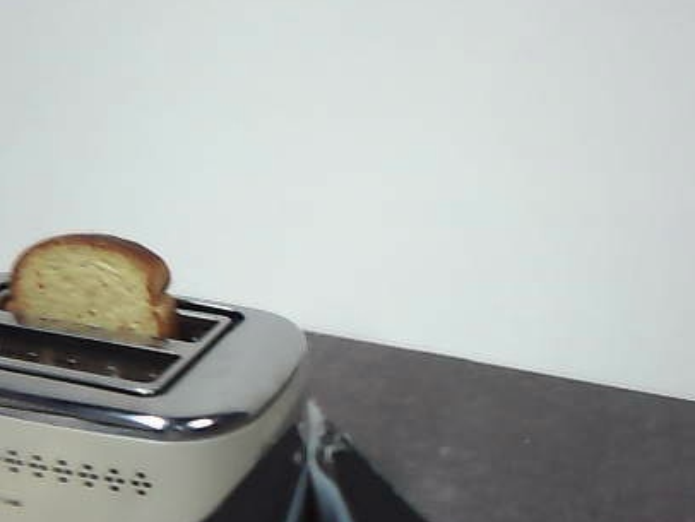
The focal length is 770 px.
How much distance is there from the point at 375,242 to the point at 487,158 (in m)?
0.147

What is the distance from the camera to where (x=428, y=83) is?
76.9 cm

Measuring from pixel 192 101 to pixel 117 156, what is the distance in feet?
0.383

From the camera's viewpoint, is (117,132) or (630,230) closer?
(630,230)

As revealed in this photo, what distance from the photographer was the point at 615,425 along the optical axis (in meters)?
0.744

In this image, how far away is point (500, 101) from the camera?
758mm

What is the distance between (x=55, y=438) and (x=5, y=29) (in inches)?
25.55

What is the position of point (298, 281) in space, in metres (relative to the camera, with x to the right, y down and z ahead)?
(-0.055, 0.023, 0.874)

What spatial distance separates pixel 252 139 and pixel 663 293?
44.6 cm

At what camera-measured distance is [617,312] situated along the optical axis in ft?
2.605

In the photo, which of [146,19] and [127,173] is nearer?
[146,19]

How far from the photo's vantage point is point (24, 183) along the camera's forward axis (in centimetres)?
91.5

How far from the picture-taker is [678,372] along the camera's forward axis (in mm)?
798

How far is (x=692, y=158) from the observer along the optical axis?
73.2 centimetres

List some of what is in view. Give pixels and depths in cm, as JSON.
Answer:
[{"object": "slice", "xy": [91, 290], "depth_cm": 45.5}, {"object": "toaster", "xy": [60, 452], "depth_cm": 35.9}]

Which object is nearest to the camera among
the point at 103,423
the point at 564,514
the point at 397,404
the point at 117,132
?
the point at 103,423

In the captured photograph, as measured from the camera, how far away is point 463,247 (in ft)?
2.665

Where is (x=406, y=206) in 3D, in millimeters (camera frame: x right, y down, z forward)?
(62, -57, 814)
